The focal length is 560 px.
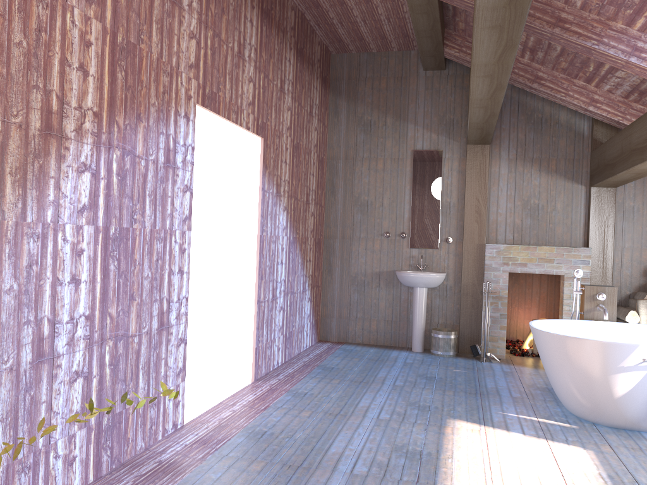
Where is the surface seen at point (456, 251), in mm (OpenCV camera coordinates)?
(1593, 102, 6711)

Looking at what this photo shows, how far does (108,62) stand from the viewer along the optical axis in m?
2.83

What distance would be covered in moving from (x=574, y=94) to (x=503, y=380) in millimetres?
2992

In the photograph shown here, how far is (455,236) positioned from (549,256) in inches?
41.9

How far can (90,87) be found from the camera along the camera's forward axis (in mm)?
2702

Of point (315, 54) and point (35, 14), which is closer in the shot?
point (35, 14)

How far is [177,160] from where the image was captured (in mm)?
3523

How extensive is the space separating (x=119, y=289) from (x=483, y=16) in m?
2.40

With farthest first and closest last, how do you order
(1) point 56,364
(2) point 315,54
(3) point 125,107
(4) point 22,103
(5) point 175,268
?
(2) point 315,54
(5) point 175,268
(3) point 125,107
(1) point 56,364
(4) point 22,103

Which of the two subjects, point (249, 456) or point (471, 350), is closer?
point (249, 456)

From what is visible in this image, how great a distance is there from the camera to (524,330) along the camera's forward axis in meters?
7.63

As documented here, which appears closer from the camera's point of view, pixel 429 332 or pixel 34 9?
pixel 34 9

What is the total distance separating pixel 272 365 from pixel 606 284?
12.5 feet

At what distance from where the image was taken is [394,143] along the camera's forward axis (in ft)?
22.6

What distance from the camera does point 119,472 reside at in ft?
9.69

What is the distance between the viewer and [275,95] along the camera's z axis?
17.1ft

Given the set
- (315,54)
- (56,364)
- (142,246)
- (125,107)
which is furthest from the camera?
(315,54)

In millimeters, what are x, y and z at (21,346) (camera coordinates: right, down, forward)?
(-1267, 435, 2348)

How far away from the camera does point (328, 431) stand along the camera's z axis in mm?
3717

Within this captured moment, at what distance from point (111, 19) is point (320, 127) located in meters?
4.06

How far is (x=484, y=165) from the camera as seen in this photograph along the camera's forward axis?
6551 millimetres

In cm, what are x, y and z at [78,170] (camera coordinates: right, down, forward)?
(-116, -34, 265)

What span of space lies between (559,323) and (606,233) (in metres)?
1.92
